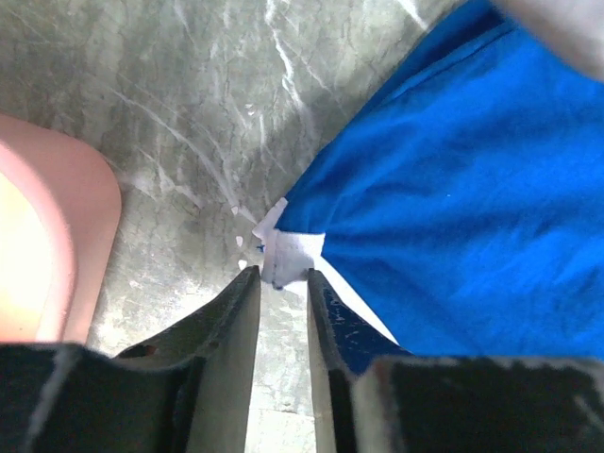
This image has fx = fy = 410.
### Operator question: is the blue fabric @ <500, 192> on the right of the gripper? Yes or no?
Yes.

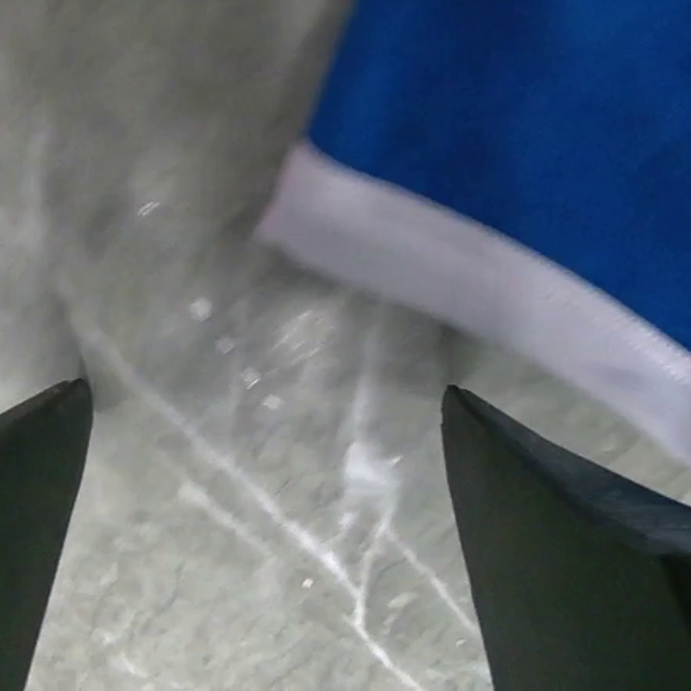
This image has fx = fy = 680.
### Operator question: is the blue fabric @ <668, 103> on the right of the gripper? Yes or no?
Yes.

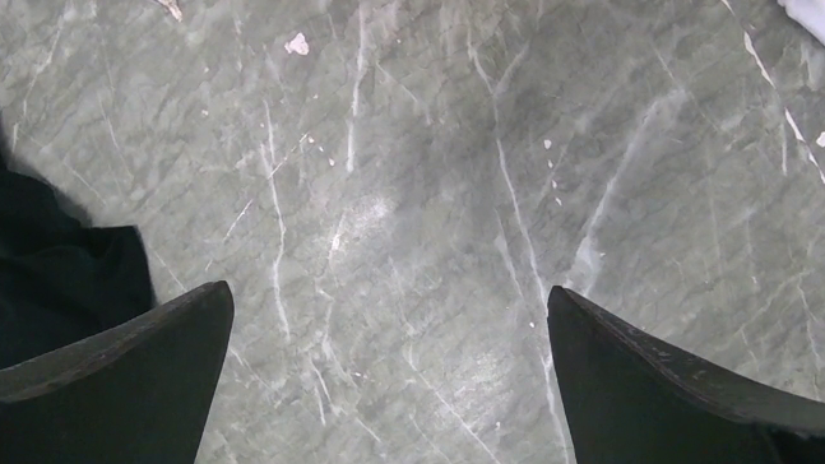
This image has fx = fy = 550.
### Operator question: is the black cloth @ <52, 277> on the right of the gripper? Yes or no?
No.

